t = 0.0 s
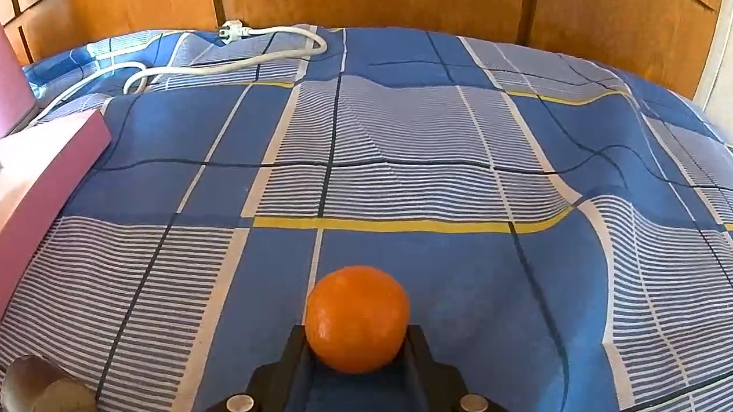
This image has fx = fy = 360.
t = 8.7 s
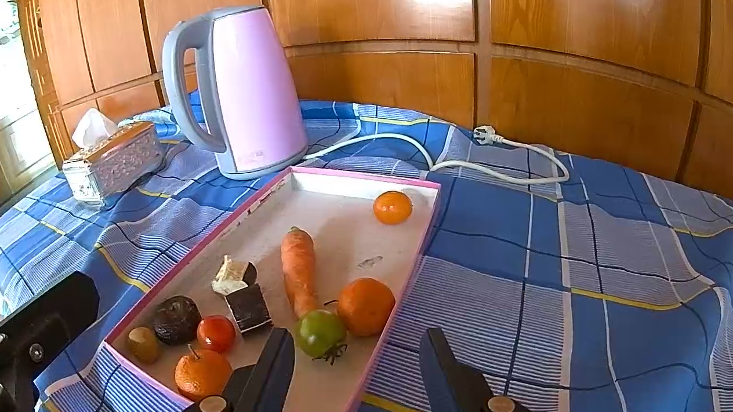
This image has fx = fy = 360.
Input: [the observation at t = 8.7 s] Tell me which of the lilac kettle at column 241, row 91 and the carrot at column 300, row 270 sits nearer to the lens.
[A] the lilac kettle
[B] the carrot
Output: B
